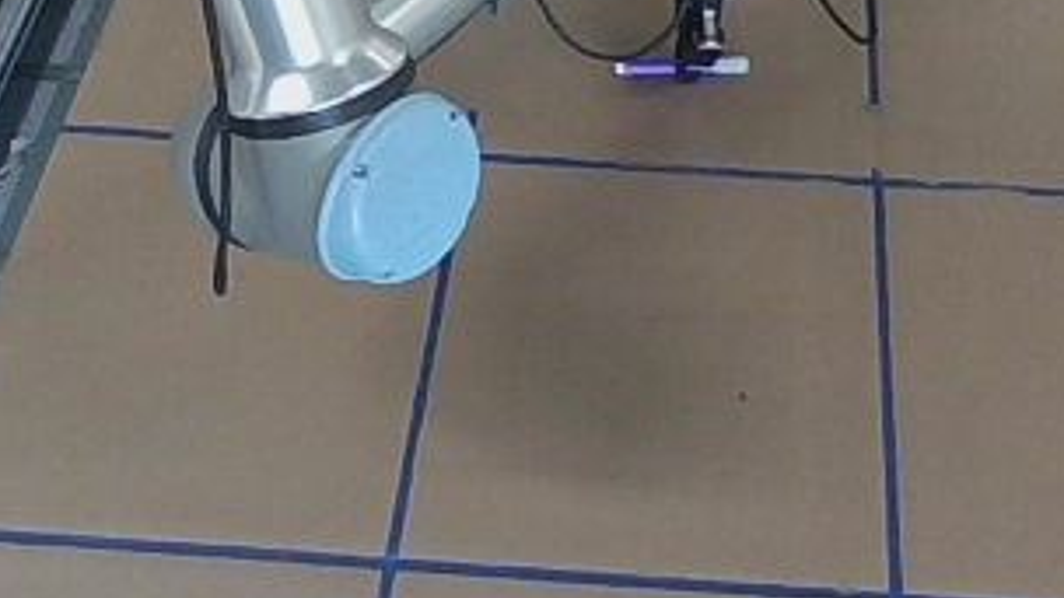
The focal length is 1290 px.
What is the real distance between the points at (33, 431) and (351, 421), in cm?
26.8
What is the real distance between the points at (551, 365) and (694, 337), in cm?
12.9
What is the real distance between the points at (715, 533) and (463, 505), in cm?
20.6
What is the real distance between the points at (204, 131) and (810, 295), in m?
0.570
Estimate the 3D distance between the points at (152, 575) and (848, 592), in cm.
54.7
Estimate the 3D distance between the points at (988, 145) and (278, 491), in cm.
73.1
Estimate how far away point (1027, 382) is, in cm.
111.6
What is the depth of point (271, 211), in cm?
77.1
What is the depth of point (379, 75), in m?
0.739
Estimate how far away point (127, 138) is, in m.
1.277
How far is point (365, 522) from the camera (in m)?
1.043
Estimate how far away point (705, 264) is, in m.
1.184
